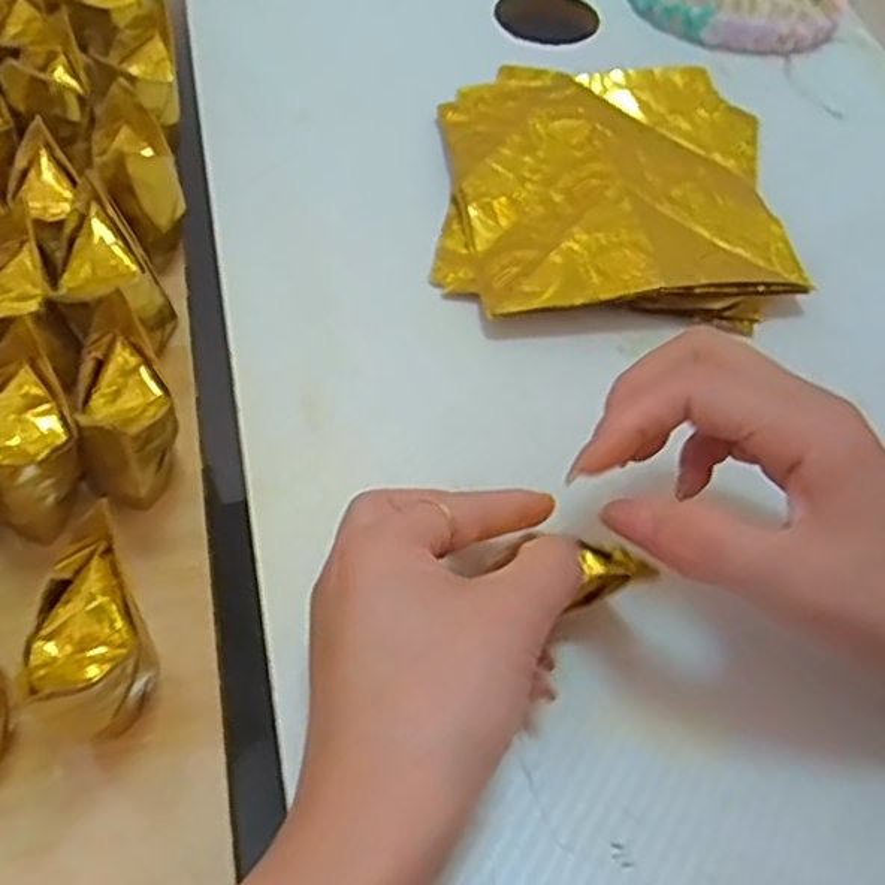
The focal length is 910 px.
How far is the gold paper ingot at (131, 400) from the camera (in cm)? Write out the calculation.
Edges: (104, 297), (144, 509)
Physical size ~ 7.4 cm
Size in pixels = sqrt((144 - 104)**2 + (509 - 297)**2) = 216 px
Depth = focal length * physical size / size in pixels = 910 * 7.4 / 216 = 31.2 cm
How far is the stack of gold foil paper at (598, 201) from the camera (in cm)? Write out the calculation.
Edges: (430, 283), (811, 283)
Physical size ~ 17.4 cm
Size in pixels = 811 - 430 = 381 px
Depth = focal length * physical size / size in pixels = 910 * 17.4 / 381 = 41.6 cm
